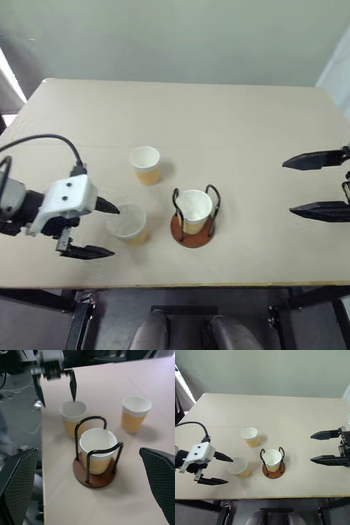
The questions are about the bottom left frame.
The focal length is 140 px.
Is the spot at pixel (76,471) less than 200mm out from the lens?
No
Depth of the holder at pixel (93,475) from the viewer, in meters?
0.333m
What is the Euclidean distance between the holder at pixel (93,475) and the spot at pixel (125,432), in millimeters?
172mm
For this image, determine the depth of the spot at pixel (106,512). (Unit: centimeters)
28.8cm
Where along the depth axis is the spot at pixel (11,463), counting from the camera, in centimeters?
7.1cm
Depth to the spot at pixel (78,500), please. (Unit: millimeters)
301mm
